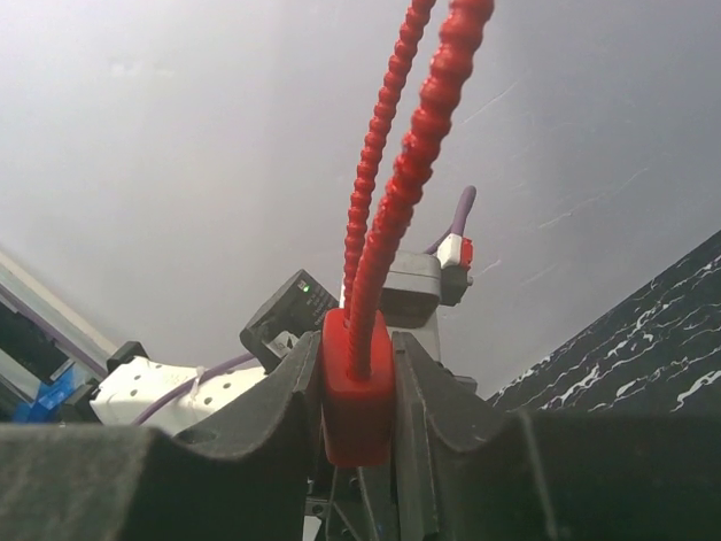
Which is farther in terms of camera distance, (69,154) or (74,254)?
(74,254)

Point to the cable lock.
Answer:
(357, 393)

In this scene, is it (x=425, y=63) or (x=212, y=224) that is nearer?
(x=425, y=63)

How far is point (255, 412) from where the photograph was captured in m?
0.084

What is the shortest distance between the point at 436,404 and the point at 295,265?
68.7 cm

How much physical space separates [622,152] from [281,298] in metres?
0.570

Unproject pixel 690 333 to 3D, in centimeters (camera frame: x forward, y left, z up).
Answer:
(54.7, -36.9, -7.1)

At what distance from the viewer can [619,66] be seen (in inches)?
25.08

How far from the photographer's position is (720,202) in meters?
0.685

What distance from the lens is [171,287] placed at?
2.604ft

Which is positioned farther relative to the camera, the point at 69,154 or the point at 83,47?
the point at 69,154

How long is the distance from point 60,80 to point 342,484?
2.335ft

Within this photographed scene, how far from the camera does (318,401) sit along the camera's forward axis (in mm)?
122

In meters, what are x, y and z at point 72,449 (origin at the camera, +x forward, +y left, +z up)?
(0.032, 0.019, -0.012)

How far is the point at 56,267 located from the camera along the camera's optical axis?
80.0cm

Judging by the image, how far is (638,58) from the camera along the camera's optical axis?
63.2 centimetres

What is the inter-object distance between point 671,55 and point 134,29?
700 mm

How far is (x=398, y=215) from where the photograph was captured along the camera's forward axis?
3.44 inches
